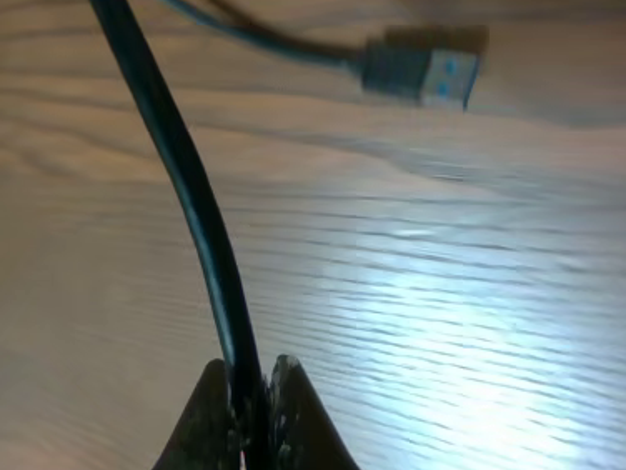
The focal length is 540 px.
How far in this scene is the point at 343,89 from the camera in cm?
16.7

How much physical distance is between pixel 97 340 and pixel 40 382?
0.07m

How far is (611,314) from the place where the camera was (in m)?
0.16

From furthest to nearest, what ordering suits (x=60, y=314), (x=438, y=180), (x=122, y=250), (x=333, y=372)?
(x=60, y=314), (x=122, y=250), (x=333, y=372), (x=438, y=180)

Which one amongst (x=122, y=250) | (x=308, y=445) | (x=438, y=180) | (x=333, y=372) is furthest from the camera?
(x=122, y=250)

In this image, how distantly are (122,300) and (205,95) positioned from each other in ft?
0.36

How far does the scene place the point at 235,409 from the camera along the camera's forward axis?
76 mm

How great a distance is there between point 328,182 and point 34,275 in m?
0.18

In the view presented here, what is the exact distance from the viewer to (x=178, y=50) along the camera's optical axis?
0.19m

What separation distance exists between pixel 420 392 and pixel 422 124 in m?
0.09

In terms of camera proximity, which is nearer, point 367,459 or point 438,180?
point 438,180

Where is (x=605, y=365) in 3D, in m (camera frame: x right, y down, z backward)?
(0.081, 0.037, -0.164)

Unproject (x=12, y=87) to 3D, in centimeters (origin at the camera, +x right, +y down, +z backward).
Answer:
(-13.7, -6.7, -22.9)

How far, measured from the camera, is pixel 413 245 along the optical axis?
17.5cm

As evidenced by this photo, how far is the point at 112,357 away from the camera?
0.26 meters

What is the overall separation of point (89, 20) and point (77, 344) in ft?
0.53

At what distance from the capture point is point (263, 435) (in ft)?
0.23

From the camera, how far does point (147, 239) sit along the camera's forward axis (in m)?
0.22

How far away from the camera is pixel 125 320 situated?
24.8cm

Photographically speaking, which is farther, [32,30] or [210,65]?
[32,30]

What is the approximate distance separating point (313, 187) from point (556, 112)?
74mm

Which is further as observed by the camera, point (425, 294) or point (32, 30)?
point (32, 30)

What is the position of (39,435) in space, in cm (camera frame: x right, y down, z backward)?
(-17.1, 12.6, -32.1)
